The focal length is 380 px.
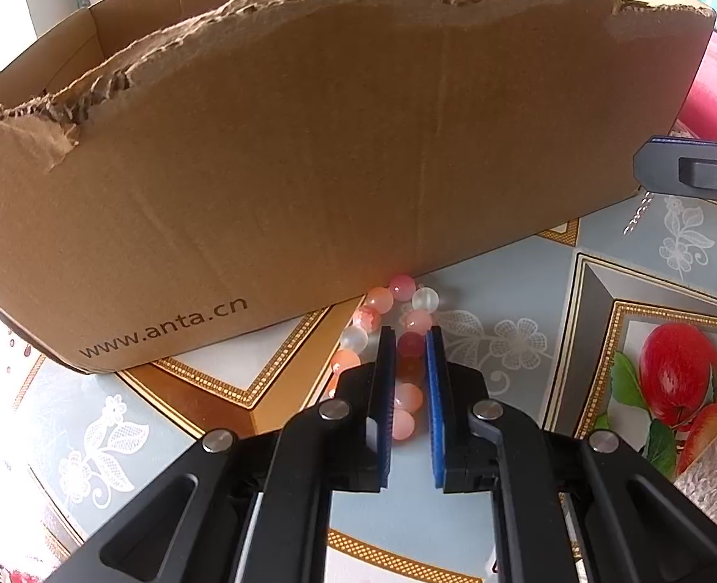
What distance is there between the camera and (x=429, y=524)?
10.0cm

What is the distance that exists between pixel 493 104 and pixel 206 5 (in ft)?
0.77

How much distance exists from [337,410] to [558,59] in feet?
0.35

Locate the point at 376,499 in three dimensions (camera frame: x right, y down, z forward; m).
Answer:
(0.003, 0.066, 0.106)

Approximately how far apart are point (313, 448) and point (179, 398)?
0.09 metres

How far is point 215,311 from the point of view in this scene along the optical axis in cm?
12.4

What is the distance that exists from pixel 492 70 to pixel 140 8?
0.26 metres

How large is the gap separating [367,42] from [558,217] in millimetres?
125

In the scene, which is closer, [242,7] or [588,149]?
[242,7]

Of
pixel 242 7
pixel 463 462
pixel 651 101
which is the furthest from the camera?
pixel 651 101

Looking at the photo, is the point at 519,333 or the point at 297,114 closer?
the point at 297,114

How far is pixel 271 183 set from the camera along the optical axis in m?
0.09

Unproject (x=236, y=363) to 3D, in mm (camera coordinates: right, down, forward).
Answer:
(-47, 28, 137)

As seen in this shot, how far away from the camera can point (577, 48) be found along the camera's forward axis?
0.07 meters

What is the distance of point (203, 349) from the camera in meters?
0.14

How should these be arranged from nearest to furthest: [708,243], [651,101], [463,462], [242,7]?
[242,7], [463,462], [651,101], [708,243]

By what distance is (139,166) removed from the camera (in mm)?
70

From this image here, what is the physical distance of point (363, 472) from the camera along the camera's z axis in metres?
0.07

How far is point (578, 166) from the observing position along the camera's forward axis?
120mm

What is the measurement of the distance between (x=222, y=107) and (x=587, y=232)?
0.529 feet

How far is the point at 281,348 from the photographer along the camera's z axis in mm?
138

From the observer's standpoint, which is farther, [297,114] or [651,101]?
[651,101]

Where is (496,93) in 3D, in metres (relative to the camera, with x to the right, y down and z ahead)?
(0.035, -0.051, 0.082)
